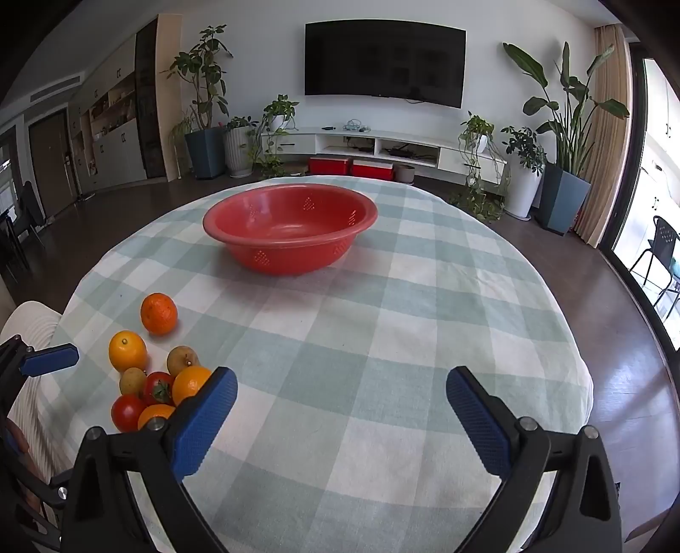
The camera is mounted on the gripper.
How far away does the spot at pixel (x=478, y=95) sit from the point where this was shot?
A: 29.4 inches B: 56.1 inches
B

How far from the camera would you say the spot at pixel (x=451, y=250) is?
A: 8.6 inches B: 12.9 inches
B

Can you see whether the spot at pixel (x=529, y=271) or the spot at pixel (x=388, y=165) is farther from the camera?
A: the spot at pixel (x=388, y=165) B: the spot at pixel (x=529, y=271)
A

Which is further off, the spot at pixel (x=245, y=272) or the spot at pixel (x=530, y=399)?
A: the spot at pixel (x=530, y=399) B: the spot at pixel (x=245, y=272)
B

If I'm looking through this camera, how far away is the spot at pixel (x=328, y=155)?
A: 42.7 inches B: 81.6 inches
B

